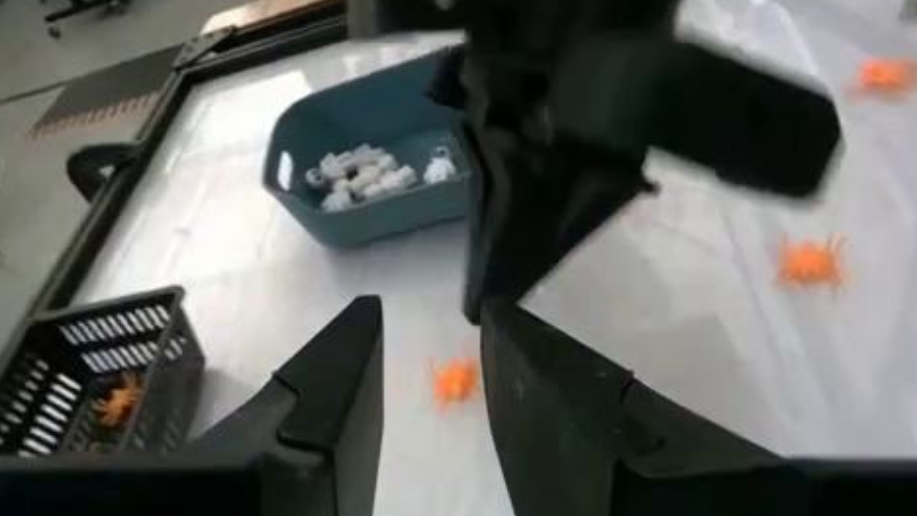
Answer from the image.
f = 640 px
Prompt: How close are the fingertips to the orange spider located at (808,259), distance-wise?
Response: Approx. 9.6 inches

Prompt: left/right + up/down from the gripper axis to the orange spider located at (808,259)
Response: 7.0 inches right; 2.3 inches down

